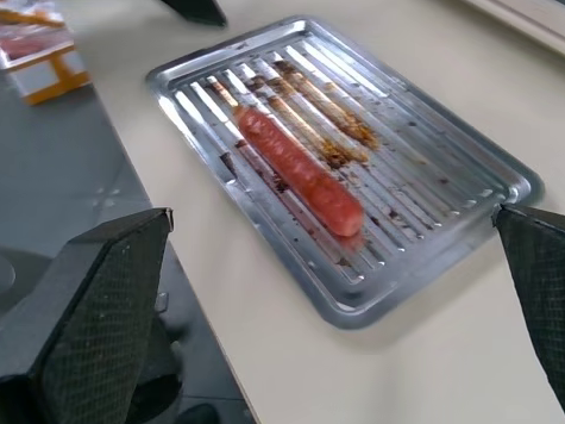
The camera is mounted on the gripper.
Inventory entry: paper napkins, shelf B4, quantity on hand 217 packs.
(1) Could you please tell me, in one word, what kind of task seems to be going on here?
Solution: Cooking
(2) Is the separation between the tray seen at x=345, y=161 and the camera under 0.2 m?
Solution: no
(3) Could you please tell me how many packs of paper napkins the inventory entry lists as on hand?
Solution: The entry lists 217 packs of paper napkins on hand.
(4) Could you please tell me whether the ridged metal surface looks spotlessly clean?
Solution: No, it has brown stains.
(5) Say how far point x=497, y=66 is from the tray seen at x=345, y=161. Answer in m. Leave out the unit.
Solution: 0.161
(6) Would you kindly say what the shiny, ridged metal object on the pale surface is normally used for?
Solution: It is normally used for holding food.
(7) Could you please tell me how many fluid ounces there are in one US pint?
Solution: There are 16 US fluid ounces in one US pint.
